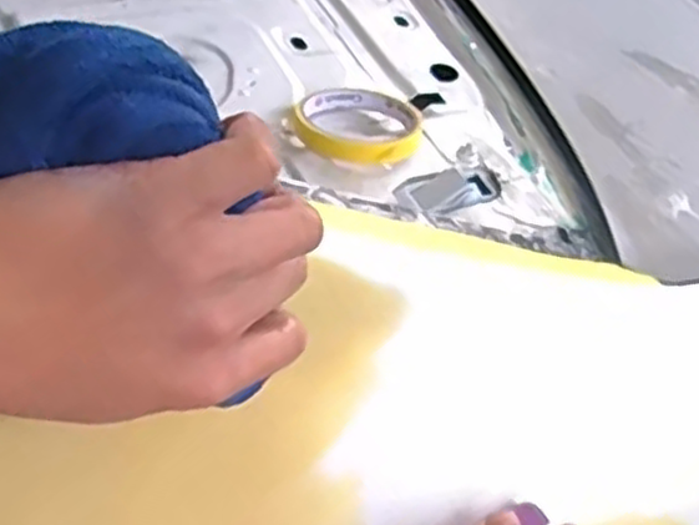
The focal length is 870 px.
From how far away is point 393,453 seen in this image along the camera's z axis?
1.415ft

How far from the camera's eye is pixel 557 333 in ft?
1.67

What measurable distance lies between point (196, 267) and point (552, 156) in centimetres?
43.1

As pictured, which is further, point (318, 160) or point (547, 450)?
point (318, 160)

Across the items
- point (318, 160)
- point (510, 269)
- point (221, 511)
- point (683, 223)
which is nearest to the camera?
point (221, 511)

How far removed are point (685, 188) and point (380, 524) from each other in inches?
15.10

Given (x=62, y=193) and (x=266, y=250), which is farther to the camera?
(x=266, y=250)

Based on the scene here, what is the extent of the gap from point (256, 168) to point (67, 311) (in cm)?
6.9

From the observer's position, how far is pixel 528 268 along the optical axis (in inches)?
19.53

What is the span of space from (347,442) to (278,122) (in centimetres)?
26.2

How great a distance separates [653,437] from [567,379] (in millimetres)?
82

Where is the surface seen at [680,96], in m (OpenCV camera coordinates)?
(0.289, -0.144, 0.757)

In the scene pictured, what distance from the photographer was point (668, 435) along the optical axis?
0.55 meters

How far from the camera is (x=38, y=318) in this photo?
251mm

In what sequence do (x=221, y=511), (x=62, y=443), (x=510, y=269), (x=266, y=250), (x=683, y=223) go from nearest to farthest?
(x=266, y=250)
(x=62, y=443)
(x=221, y=511)
(x=510, y=269)
(x=683, y=223)

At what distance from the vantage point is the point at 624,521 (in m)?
0.52

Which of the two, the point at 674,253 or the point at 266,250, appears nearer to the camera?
the point at 266,250

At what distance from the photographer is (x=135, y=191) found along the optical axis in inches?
10.04

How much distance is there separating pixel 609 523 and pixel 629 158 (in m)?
0.28

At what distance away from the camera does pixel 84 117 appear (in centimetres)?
25.4

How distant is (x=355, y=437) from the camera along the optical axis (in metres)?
0.42

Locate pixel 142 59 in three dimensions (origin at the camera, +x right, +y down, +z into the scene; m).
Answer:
(-0.061, -0.060, 0.257)

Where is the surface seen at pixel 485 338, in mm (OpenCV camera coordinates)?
(73, 41, 470)
